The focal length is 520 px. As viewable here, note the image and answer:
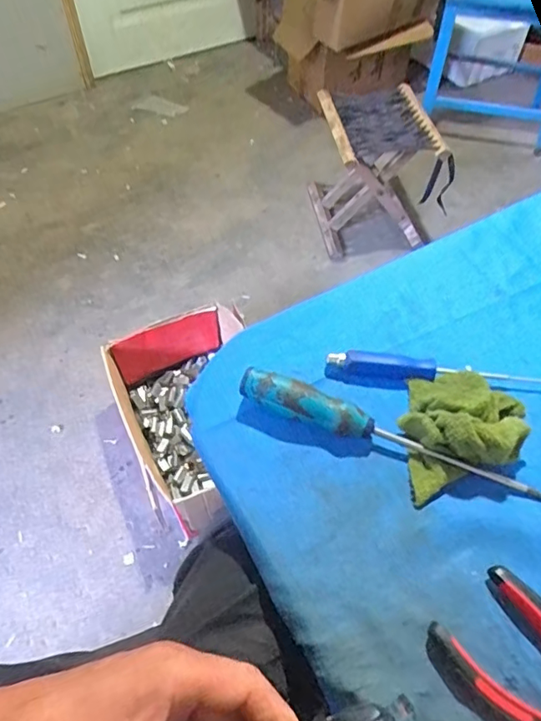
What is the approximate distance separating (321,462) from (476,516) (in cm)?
11.6

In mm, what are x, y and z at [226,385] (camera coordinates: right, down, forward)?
(-37, 21, 443)

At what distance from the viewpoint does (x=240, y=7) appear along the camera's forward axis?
7.165ft

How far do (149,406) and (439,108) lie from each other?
1.434 m

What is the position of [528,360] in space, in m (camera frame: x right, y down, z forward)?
(0.226, 0.000, 0.460)

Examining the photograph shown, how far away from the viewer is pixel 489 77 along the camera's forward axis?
2075 millimetres

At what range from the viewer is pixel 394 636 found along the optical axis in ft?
1.087

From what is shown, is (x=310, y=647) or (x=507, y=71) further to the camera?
(x=507, y=71)

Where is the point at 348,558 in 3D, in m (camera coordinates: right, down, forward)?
(0.054, 0.137, 0.361)

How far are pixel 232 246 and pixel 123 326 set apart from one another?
15.10 inches

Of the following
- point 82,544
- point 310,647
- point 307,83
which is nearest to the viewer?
point 310,647

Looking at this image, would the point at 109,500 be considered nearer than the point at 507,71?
Yes

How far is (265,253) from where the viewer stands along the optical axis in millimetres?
1479

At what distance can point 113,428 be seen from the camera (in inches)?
44.46

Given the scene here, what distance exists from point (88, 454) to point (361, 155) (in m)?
0.971

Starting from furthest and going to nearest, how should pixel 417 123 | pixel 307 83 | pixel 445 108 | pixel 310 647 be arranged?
pixel 307 83, pixel 445 108, pixel 417 123, pixel 310 647

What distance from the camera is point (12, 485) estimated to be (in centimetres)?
105.7

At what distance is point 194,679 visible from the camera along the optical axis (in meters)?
0.256

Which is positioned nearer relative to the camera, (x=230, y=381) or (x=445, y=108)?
(x=230, y=381)

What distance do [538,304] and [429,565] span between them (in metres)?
0.286

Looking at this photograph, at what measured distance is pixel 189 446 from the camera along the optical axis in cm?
107.7

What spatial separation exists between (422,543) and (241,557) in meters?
0.133

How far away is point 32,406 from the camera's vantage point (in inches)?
45.40
